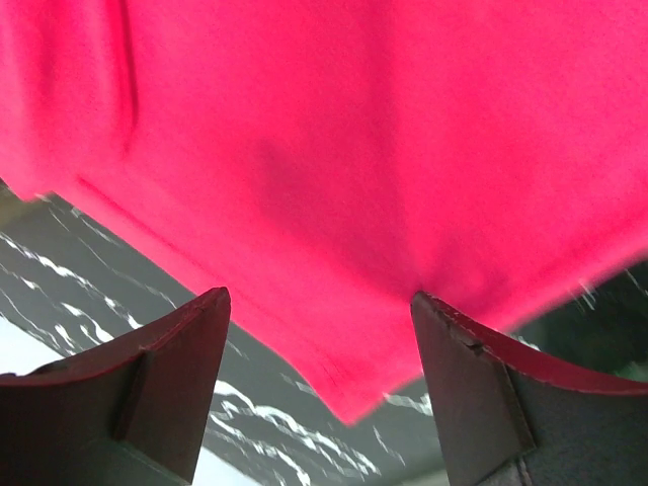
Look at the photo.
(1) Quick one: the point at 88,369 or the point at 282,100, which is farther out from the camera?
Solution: point at 282,100
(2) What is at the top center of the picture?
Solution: It is a bright pinkish-red piece of cloth.
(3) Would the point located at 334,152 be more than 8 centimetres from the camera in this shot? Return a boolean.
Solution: true
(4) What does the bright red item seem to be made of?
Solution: Soft fabric
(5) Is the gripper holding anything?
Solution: The gripper's jaws are open and don't appear to be gripping anything, though they are close to the red cloth.
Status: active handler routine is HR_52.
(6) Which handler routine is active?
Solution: HR_52
